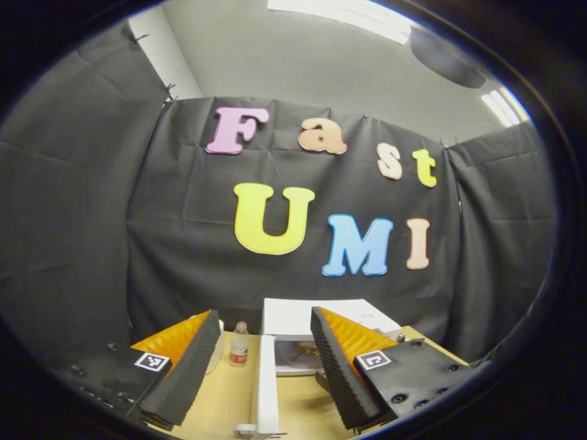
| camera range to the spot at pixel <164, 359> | 5.6 centimetres |
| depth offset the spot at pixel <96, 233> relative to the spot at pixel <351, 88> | -126.5 centimetres |
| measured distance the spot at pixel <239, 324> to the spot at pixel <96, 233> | 67.6 centimetres |
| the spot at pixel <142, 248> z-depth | 67.8 centimetres |
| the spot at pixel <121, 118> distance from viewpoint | 51.9 centimetres |
